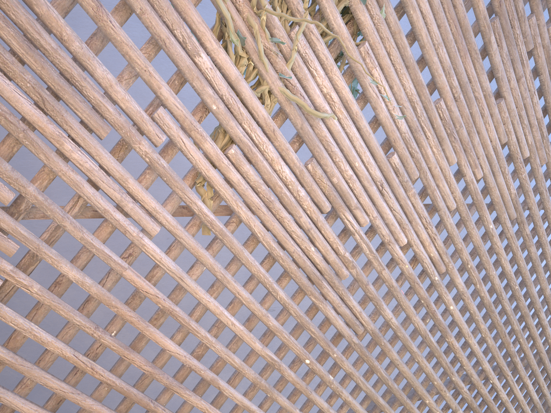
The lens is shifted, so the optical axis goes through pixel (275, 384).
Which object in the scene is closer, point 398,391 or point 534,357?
point 398,391

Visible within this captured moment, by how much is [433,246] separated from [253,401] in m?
1.76

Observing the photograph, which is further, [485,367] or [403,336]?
[485,367]

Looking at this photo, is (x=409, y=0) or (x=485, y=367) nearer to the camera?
(x=409, y=0)

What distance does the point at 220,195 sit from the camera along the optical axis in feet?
3.66

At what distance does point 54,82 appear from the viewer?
86cm

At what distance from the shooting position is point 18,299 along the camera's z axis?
2243mm

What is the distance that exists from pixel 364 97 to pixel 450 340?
0.94m

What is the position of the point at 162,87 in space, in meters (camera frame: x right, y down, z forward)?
(-0.24, -0.64, 0.96)

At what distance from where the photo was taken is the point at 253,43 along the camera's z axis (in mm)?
1026

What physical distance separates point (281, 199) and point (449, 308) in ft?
2.84

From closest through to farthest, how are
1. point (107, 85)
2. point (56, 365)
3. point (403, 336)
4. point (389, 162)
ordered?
point (107, 85)
point (389, 162)
point (403, 336)
point (56, 365)

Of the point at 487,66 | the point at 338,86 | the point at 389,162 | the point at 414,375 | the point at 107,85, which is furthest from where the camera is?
the point at 487,66

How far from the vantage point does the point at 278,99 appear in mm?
1113

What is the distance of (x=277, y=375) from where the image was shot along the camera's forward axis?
3063 mm

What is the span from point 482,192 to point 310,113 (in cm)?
91

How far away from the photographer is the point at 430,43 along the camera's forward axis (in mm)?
1276

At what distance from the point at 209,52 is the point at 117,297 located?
1636 millimetres

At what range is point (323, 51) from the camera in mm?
1120

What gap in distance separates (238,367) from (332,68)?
0.82m

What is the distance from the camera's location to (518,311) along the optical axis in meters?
2.08

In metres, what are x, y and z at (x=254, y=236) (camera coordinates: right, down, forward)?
(-0.06, -0.42, 1.25)

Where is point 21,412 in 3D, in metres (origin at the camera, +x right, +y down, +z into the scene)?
(-0.59, 0.07, 1.03)
